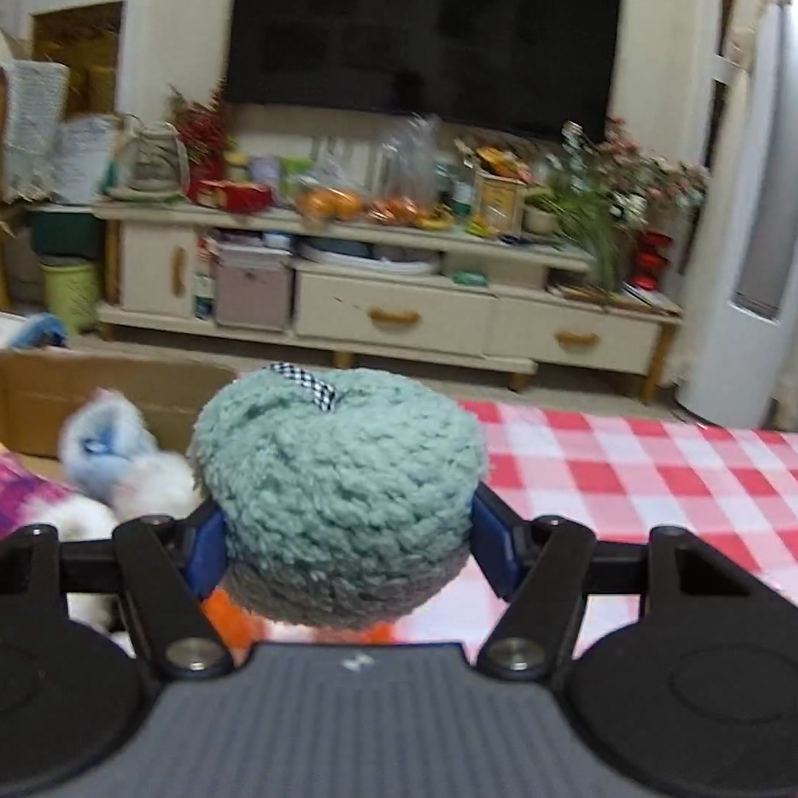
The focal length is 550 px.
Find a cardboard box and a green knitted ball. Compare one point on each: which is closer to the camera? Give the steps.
Cardboard box: at (24, 419), depth ≈ 38.2 cm
Green knitted ball: at (345, 505), depth ≈ 11.6 cm
Comparison: 11.6 < 38.2
Closer to the camera: green knitted ball
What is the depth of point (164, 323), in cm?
149.4
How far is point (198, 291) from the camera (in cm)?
147.6
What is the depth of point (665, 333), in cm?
142.1
